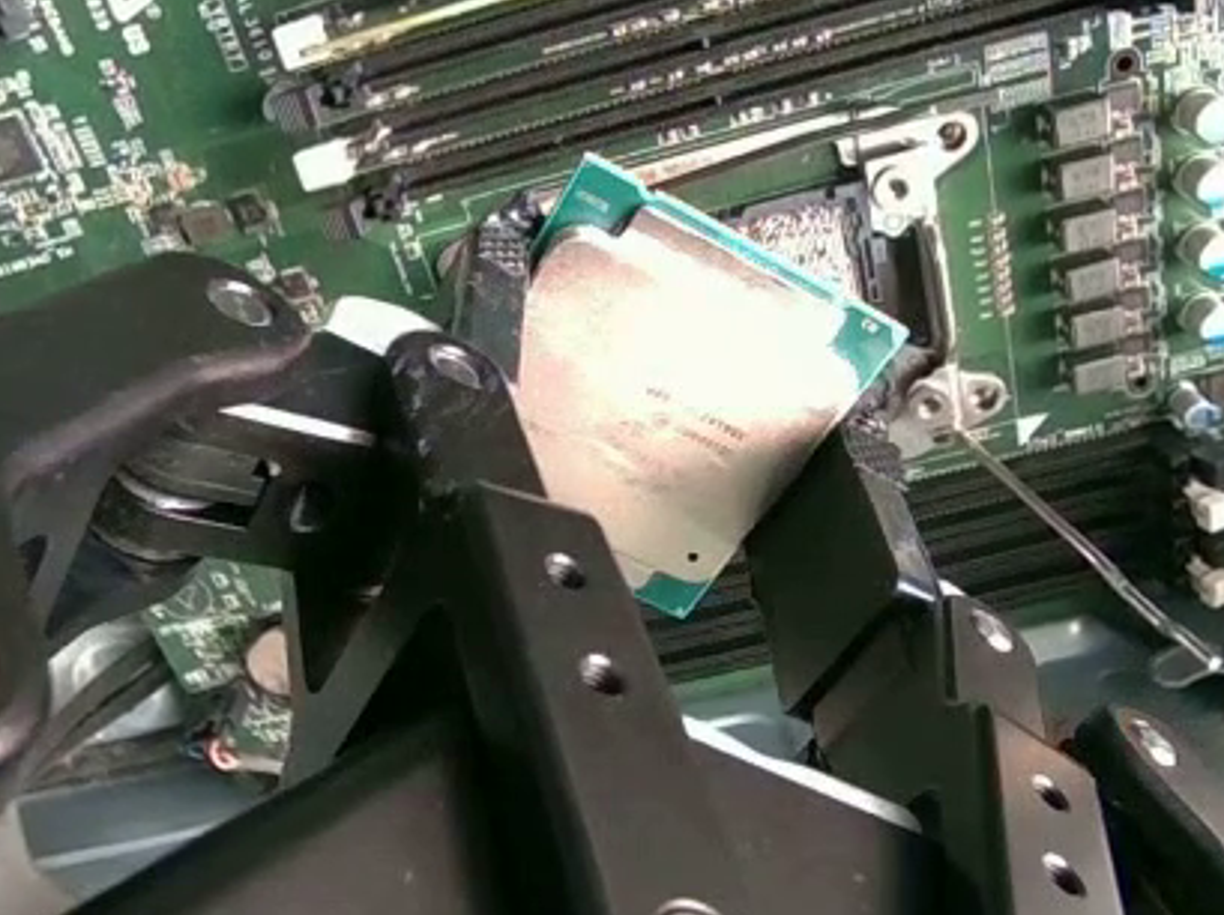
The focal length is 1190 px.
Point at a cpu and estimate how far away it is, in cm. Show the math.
Location: (677, 411)
Edge pixels: (523, 306), (792, 475)
Size in the image = √((792 − 523)² + (475 − 306)²) = 318 px
Physical size ≈ 4.0 cm
Distance from the camera = focal length × physical size ÷ size in the image = 1190 × 4.0 ÷ 318 = 15.0 cm
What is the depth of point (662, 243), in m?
0.142
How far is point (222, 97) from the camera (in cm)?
21.2
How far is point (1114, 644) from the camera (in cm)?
26.9
